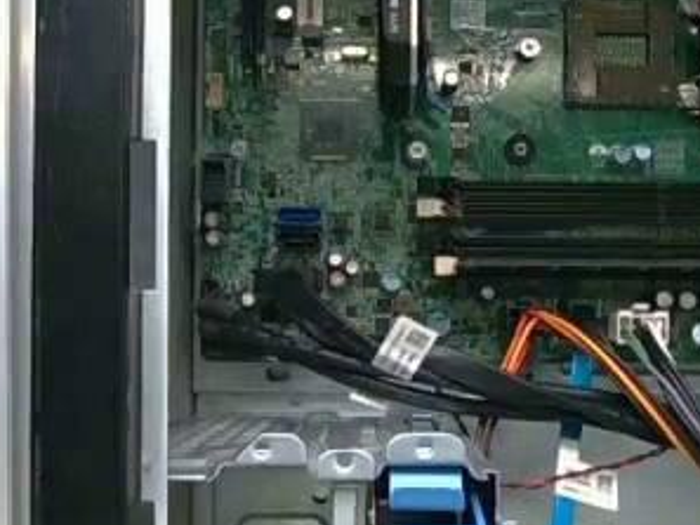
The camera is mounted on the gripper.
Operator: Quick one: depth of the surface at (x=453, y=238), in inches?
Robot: 13.2 in
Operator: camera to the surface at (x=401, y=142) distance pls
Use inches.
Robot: 13.9 in
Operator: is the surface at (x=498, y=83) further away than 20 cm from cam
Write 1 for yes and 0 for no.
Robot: 1
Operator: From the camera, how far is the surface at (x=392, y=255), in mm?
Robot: 351 mm
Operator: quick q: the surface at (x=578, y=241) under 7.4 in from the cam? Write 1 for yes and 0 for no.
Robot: 0
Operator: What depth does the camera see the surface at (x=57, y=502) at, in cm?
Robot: 19.1 cm
